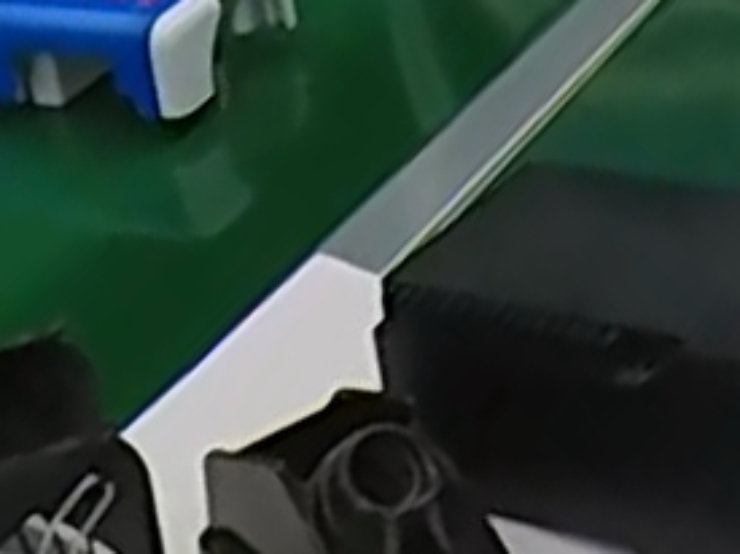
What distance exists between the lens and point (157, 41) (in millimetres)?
851

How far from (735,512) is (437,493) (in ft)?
0.309

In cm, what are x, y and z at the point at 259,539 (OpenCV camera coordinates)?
(-3.5, 8.3, 54.4)

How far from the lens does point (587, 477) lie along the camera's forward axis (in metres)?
0.545

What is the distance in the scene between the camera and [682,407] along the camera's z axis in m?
0.509

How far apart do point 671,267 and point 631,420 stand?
0.189ft

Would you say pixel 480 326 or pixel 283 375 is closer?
pixel 480 326

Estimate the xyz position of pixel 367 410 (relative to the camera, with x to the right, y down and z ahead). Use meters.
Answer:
(-0.001, 0.042, 0.547)

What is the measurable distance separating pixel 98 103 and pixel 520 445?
44.6 cm

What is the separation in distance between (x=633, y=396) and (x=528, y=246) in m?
0.071

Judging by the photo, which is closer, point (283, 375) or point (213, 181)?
point (283, 375)

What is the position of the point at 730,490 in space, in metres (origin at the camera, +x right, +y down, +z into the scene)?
(0.109, 0.064, 0.516)

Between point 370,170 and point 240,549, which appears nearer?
point 240,549

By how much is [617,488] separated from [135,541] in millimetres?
185

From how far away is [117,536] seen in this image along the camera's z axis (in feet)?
1.346

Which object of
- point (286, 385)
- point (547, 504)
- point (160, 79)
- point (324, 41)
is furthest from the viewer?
point (324, 41)

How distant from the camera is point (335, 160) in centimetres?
169.8

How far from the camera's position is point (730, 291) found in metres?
0.538

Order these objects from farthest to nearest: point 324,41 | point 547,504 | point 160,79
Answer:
point 324,41 → point 160,79 → point 547,504

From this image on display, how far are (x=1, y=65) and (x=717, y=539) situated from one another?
1.655 feet

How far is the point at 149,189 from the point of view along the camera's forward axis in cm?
93.5

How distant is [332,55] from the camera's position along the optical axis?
1638mm

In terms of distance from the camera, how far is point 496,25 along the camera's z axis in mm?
2135
